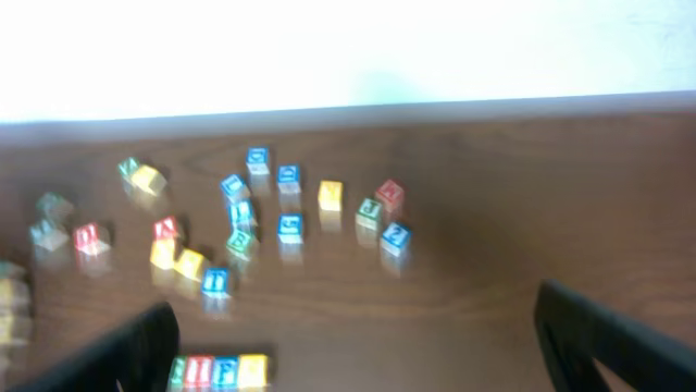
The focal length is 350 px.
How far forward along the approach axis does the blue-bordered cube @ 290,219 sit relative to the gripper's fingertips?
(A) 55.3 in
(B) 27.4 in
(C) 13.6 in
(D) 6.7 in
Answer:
C
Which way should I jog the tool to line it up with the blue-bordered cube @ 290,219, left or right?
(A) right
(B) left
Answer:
B
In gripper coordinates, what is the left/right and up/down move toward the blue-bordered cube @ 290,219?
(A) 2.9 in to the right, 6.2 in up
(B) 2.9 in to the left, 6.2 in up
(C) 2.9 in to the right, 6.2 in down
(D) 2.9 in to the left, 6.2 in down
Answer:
D
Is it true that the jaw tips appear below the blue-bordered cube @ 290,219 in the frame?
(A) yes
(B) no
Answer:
A
